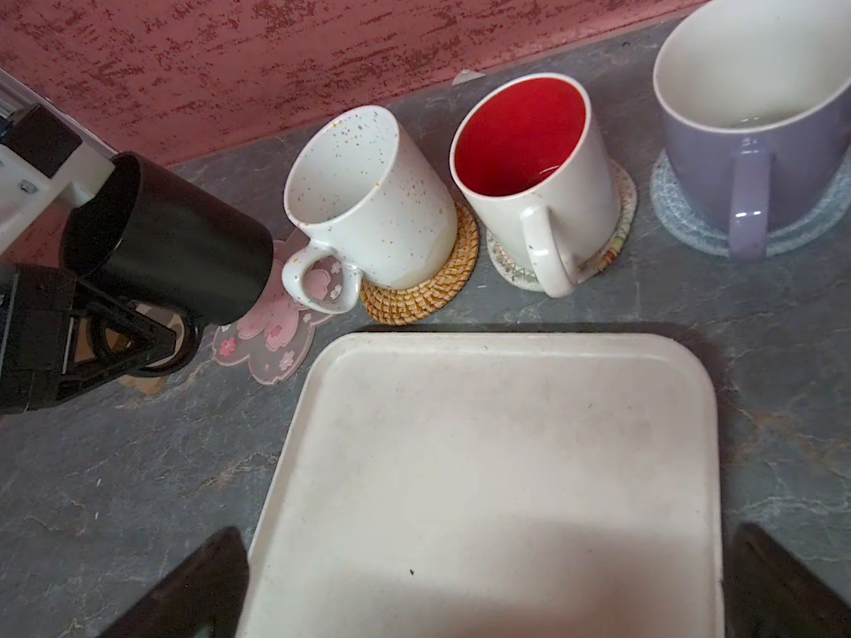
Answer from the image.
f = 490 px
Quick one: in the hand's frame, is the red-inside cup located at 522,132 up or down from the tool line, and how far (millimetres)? 25 mm up
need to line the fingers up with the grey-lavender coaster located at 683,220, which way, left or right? right
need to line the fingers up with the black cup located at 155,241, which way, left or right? left
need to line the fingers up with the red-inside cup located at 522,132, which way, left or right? right
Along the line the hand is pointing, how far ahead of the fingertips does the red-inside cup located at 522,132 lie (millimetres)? 253 mm
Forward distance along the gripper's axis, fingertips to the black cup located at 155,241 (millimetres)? 214 mm
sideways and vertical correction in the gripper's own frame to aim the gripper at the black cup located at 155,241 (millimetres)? 191 mm left; 27 mm down
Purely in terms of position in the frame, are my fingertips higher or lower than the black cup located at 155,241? lower
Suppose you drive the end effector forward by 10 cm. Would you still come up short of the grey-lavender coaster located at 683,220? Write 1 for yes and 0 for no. 1
